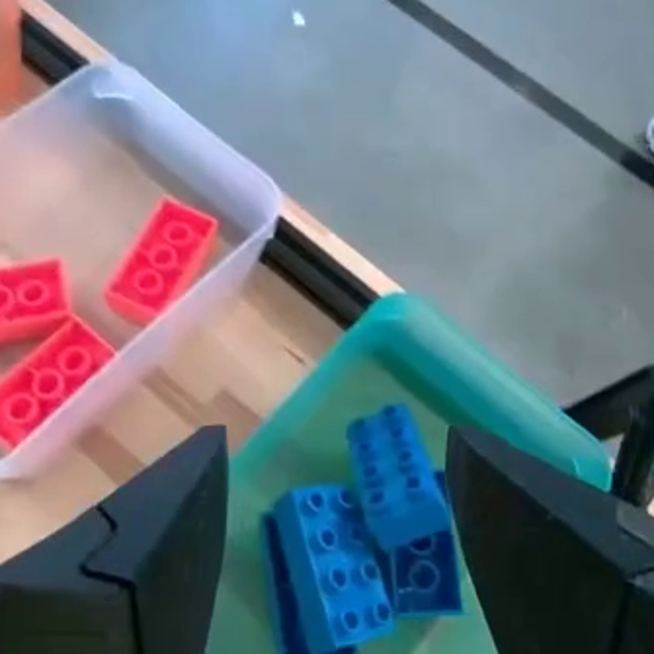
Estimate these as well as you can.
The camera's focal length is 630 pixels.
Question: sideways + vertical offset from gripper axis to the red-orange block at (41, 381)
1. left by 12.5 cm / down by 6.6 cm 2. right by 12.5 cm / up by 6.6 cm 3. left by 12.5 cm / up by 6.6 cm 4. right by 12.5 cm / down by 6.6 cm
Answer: 1

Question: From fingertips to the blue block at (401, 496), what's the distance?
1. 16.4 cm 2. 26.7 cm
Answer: 1

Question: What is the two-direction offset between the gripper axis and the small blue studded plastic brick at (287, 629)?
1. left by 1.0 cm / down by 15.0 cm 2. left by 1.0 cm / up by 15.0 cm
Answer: 1

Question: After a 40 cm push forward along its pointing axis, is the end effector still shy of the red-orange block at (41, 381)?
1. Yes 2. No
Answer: 2

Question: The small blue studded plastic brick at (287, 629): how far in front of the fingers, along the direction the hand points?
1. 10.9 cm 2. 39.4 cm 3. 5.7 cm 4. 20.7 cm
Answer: 1

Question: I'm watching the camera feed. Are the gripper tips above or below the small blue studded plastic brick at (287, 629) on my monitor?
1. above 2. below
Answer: 1

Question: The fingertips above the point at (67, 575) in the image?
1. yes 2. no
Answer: 1

